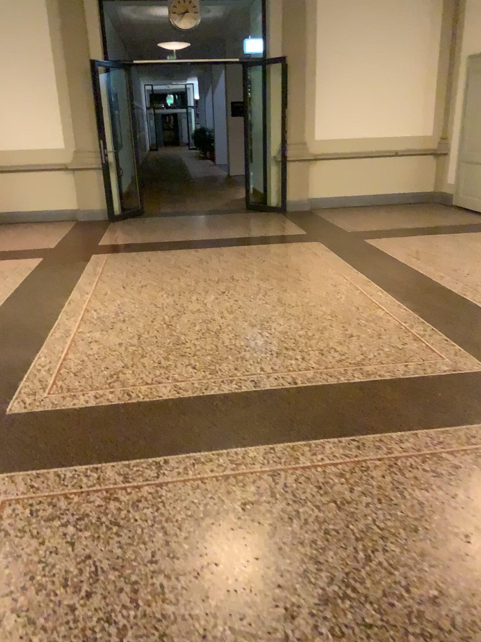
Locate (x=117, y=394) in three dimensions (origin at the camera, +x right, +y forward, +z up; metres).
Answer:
(-0.68, 2.98, -0.44)

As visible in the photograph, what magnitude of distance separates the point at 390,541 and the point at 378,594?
0.24 meters

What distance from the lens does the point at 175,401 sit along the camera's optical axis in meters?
2.89

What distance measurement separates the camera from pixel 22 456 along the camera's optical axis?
2.42 meters

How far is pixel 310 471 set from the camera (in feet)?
7.43

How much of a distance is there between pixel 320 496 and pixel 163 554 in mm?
652

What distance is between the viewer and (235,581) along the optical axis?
174 cm

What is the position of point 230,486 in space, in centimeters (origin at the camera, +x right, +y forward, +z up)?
(-4, 218, -70)

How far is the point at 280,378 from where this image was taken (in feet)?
10.1

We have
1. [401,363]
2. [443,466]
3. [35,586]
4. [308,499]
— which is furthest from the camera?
[401,363]

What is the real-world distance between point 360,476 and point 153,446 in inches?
37.1

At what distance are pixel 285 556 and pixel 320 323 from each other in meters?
2.23

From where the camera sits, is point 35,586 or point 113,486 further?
point 113,486

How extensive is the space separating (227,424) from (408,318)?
1.89 metres

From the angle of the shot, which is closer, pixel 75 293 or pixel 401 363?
pixel 401 363

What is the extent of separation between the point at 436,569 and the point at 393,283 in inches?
128

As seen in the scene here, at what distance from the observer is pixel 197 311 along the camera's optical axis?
13.8 ft

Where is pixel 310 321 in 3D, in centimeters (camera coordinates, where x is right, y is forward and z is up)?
(52, 393, -5)

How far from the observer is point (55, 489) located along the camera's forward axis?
86.7 inches

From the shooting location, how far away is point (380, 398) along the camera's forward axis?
2.83m

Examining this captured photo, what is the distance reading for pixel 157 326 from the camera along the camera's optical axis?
392 cm

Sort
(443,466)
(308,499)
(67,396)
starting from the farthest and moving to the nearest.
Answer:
(67,396) → (443,466) → (308,499)

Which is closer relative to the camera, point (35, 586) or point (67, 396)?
point (35, 586)
